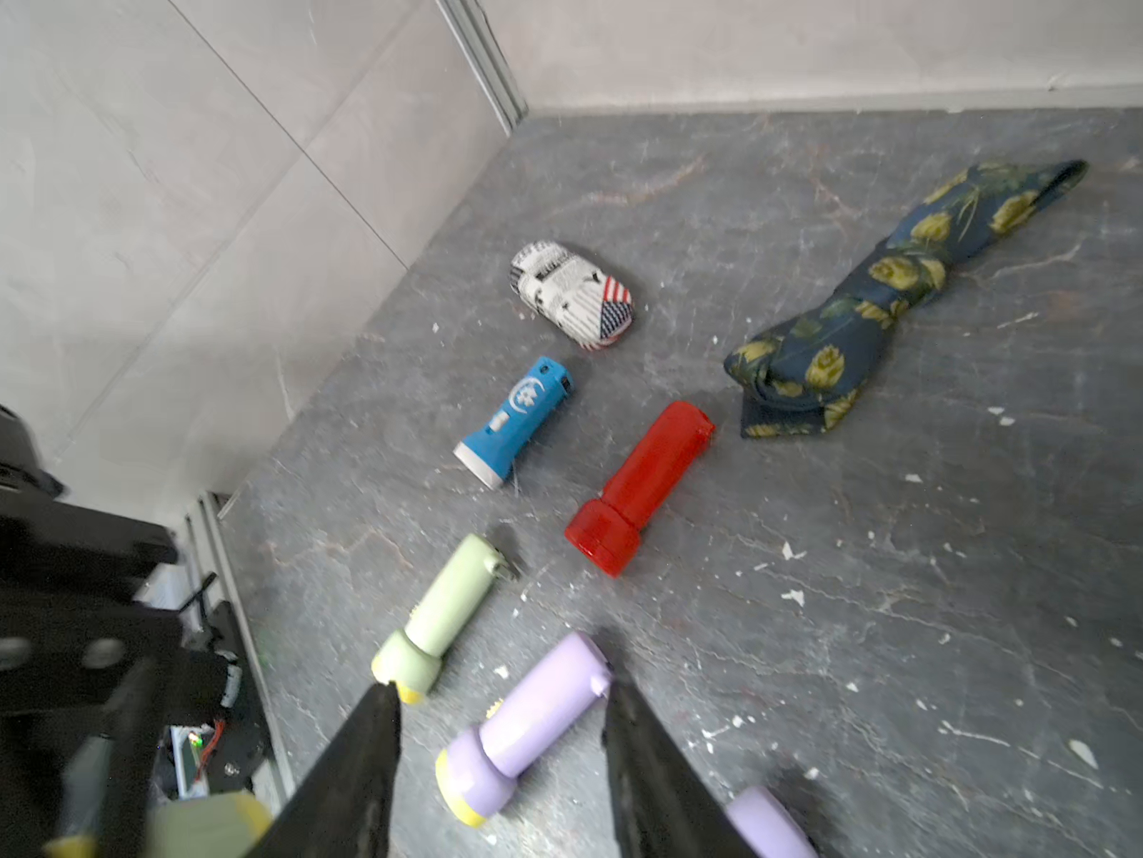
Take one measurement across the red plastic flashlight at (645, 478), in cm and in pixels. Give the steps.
Real size ≈ 11.6 cm
Edge pixels: (588, 557), (697, 408)
Apparent size = √((697 - 588)² + (557 - 408)²) = 185 px
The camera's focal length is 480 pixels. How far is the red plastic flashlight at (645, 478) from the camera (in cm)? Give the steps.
Depth = focal length · real size / apparent size = 480 · 11.6 / 185 = 30.1 cm
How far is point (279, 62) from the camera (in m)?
0.573
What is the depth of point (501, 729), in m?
0.290
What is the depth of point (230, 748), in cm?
44.6
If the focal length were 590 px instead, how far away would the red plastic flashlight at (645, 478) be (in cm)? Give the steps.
Depth = focal length · real size / apparent size = 590 · 11.6 / 185 = 37.0 cm
